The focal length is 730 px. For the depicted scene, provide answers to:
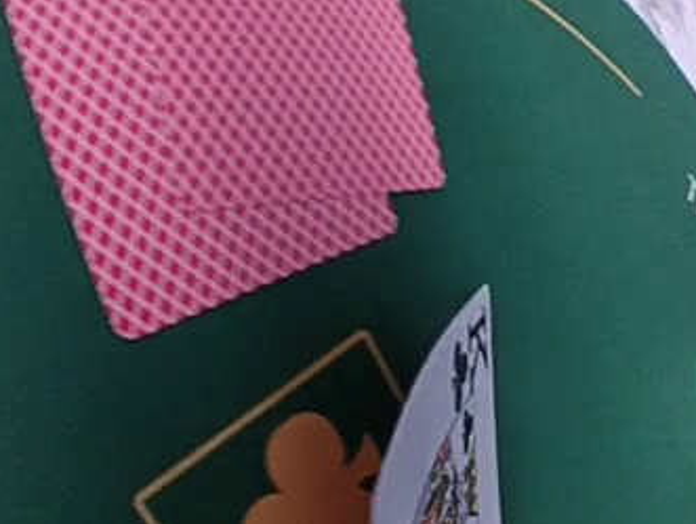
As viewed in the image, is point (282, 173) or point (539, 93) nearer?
point (282, 173)

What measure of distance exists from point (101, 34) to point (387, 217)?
6.7 centimetres

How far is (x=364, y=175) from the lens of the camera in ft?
0.479

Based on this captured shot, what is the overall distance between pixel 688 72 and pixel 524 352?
164 mm

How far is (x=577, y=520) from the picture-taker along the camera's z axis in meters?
0.164

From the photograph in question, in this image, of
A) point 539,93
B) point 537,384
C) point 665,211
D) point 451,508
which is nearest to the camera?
point 451,508

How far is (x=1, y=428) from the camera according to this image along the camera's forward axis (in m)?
0.096

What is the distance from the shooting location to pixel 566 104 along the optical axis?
0.195 m

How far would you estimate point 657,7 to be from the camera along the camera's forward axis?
25.4 centimetres

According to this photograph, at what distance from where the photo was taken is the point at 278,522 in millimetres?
119

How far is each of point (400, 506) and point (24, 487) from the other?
0.186 ft

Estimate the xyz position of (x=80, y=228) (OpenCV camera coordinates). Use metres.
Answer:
(-0.042, -0.006, 0.110)

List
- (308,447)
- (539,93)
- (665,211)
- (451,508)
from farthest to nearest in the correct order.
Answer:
(665,211)
(539,93)
(308,447)
(451,508)

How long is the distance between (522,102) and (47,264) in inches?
4.99

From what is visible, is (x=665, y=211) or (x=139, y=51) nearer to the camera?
(x=139, y=51)

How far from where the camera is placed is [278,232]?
0.431ft

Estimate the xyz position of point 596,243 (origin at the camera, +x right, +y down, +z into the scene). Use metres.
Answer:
(0.068, -0.006, 0.190)

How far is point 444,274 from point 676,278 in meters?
0.103

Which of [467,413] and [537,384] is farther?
[537,384]

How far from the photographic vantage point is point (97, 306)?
4.31 inches

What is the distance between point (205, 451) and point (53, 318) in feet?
0.107

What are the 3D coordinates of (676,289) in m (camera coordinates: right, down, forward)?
(0.104, 0.008, 0.213)

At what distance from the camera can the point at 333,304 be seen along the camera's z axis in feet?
0.445
